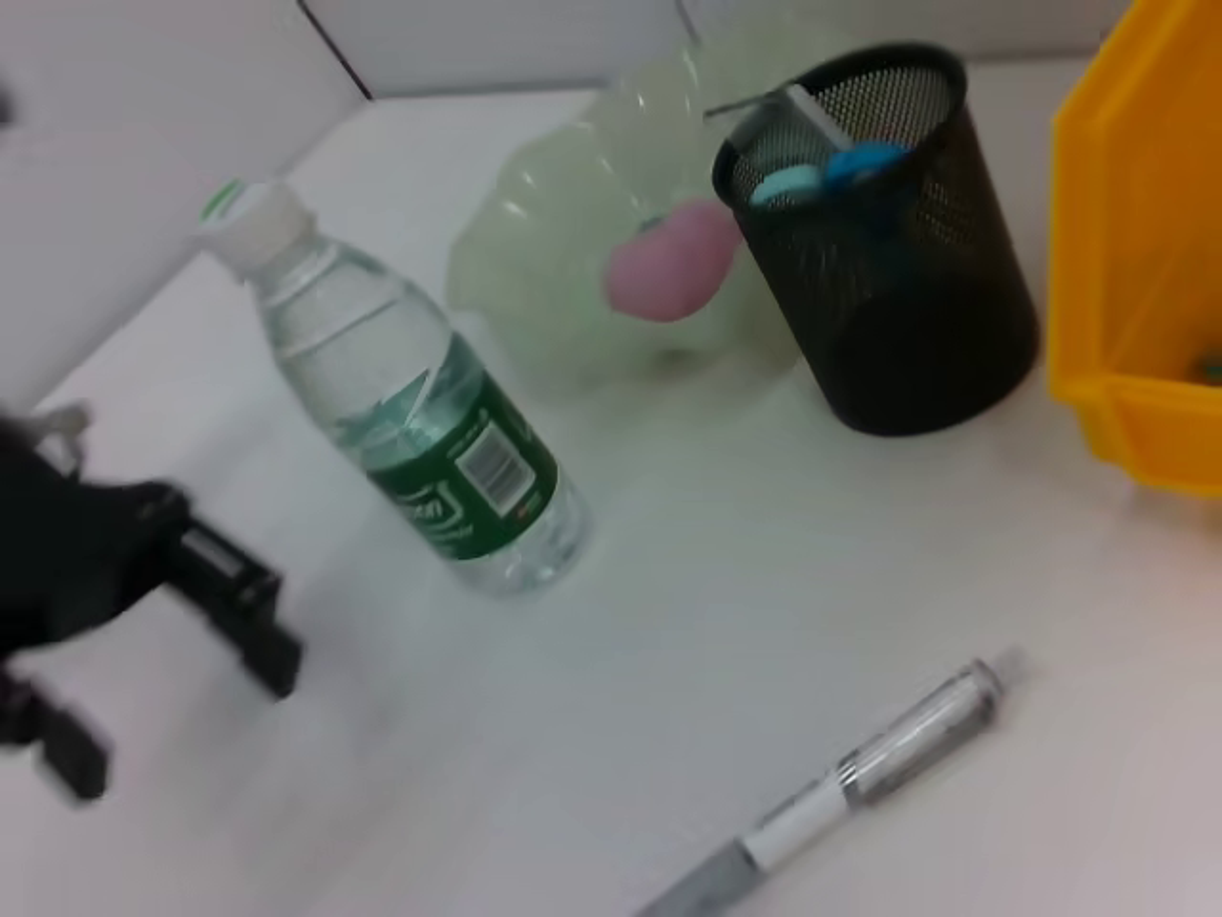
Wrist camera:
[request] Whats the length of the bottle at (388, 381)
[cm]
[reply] 18.3 cm
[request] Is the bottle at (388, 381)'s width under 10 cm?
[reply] Yes
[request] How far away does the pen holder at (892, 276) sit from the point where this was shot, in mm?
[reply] 361 mm
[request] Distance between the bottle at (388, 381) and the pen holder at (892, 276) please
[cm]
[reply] 16.7 cm
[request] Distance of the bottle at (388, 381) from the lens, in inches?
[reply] 15.2 in
